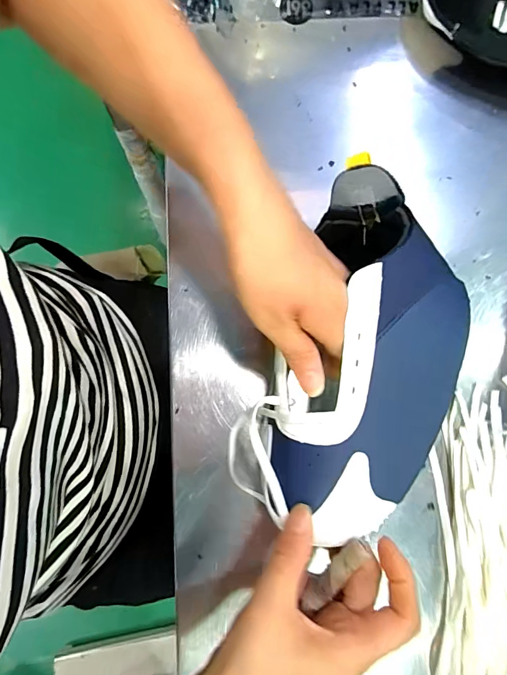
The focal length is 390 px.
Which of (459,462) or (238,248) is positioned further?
(459,462)

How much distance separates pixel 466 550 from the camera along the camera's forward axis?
0.30m

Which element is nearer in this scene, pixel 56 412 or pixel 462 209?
pixel 56 412

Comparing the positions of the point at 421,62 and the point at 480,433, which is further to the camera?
the point at 421,62

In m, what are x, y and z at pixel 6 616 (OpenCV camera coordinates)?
(-0.109, 0.124, 0.173)

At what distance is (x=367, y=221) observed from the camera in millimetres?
289

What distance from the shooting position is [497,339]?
34.4 centimetres

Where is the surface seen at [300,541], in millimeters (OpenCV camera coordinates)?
(27, 118, 225)

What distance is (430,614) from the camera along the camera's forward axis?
31.0 centimetres

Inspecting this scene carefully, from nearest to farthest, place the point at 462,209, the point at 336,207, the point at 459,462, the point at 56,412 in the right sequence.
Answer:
the point at 56,412, the point at 336,207, the point at 459,462, the point at 462,209

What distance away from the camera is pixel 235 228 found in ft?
0.66

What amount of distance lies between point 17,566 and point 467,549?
12.00 inches

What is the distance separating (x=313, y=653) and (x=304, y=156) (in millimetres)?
380

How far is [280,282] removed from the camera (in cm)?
20.9

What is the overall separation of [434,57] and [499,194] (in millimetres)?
170

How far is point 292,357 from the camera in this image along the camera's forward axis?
240 mm

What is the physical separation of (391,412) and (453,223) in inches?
8.72

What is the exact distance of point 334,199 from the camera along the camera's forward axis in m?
0.28

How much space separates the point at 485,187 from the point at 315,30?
23.5 cm

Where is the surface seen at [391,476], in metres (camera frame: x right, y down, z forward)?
(0.086, 0.086, 0.242)

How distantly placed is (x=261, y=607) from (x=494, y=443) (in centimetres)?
23.0

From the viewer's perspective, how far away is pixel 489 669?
0.952 ft

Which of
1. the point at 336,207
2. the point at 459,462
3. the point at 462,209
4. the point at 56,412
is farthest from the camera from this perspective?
the point at 462,209
